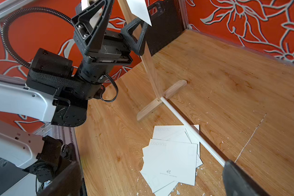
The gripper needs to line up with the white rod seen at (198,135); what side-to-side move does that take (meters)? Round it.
right by 0.12
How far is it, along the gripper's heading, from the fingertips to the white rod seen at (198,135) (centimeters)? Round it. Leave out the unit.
26
